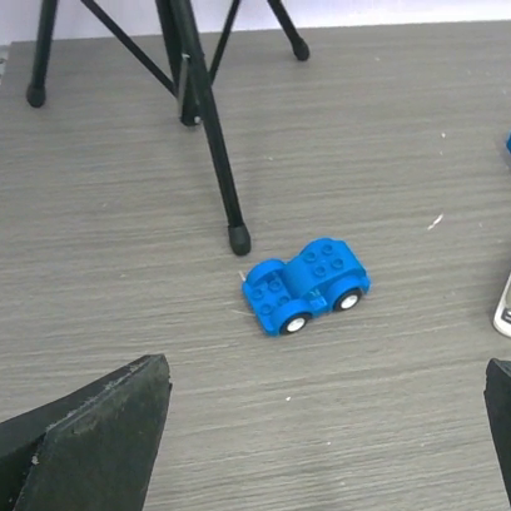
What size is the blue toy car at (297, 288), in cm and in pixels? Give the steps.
Physical span ≈ 9.4 cm
Edges: (251, 308), (360, 261)
Span in the image = √((360 − 251)² + (308 − 261)²) = 119 px
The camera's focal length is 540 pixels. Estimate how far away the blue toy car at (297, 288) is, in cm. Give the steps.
Distance from the camera = focal length × physical span ÷ span in the image = 540 × 9.4 ÷ 119 = 42.7 cm
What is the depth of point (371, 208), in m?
0.508
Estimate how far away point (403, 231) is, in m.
0.495
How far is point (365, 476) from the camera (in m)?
0.377
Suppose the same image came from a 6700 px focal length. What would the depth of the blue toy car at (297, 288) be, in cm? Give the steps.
Distance from the camera = focal length × physical span ÷ span in the image = 6700 × 9.4 ÷ 119 = 529.2 cm
